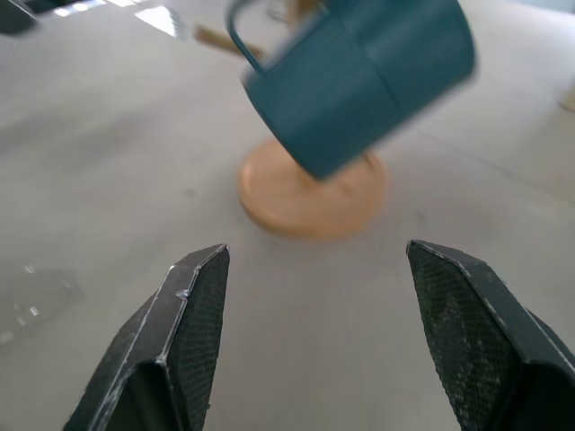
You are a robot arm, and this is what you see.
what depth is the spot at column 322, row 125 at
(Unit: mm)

187 mm

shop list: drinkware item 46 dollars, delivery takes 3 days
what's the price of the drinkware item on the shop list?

the drinkware item costs 46 dollars.

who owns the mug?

can't tell from the photo

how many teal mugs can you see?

there is one teal mug.

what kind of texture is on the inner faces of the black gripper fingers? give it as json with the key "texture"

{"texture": "fine mesh-like grid"}

